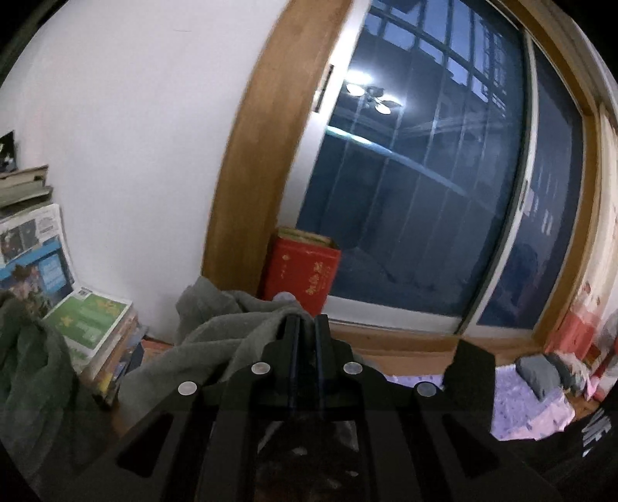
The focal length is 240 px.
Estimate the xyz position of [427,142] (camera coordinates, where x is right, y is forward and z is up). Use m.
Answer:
(0.288, 0.468, 0.283)

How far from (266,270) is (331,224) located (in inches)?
7.16

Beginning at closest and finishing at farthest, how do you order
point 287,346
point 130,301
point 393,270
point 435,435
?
point 435,435, point 287,346, point 130,301, point 393,270

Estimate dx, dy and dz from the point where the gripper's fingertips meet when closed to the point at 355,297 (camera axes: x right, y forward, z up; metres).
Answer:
(0.123, 0.462, -0.060)

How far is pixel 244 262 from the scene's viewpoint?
375mm

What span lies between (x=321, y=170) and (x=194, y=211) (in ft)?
0.870

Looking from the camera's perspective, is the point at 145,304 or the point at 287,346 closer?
the point at 287,346

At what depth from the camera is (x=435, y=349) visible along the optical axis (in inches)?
21.19

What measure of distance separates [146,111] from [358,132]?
0.417 metres

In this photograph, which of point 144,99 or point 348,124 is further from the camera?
point 348,124

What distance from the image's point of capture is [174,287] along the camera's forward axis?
39.4 cm

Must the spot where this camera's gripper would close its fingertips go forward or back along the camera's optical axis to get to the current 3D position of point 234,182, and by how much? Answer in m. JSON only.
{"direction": "forward", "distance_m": 0.193}

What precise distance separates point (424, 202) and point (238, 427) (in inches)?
23.41

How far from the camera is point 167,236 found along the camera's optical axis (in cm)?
35.8

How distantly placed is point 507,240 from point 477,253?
132 mm

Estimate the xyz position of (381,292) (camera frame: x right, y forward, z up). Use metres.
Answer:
(0.193, 0.600, -0.085)

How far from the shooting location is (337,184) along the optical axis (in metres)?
0.486

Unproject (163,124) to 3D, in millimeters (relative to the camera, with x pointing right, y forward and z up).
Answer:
(-233, 286, 220)

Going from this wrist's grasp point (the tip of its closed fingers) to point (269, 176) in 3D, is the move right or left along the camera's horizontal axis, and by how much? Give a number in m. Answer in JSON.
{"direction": "left", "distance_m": 0.054}

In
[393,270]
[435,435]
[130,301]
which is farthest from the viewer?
[393,270]

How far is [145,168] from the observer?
1.016ft

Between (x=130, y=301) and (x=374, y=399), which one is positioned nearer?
(x=374, y=399)

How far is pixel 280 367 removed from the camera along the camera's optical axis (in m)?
0.076

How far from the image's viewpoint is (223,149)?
31.5cm

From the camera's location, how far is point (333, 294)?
58.0 centimetres

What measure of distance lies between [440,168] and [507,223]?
1.122 ft

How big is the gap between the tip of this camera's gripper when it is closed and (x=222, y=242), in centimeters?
27.0
